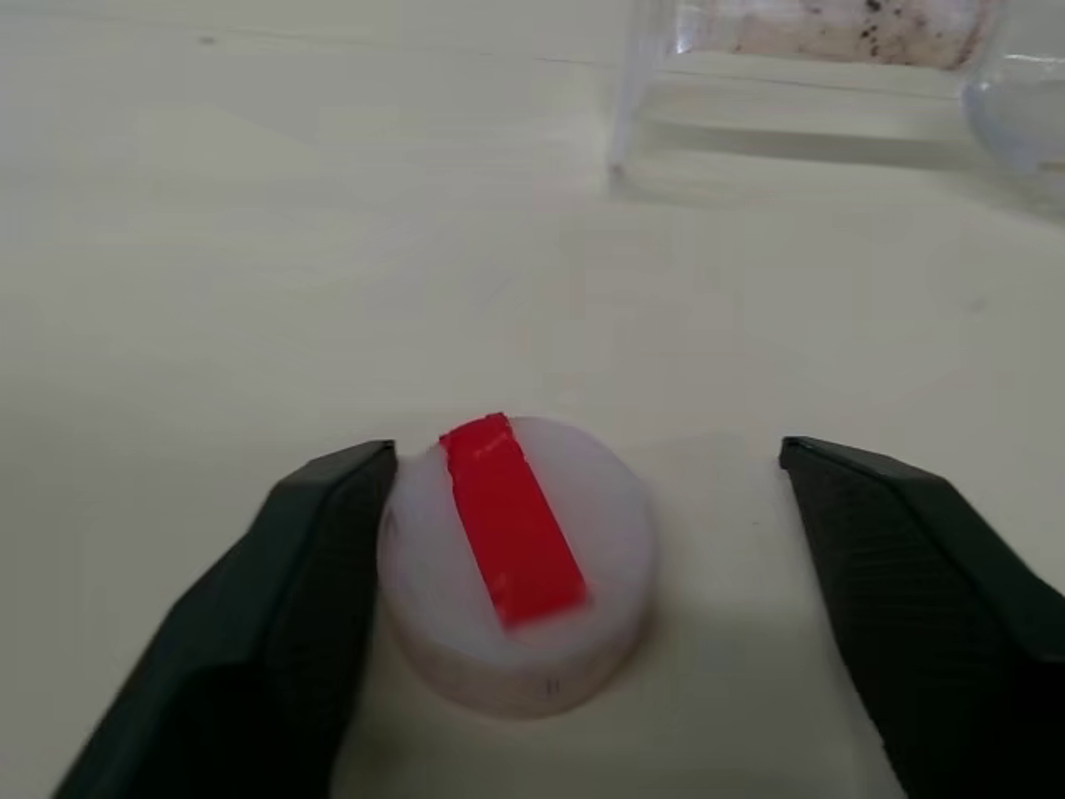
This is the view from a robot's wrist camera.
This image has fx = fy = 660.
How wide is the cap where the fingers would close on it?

About 1.5 inches.

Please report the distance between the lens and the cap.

About 3.5 inches.

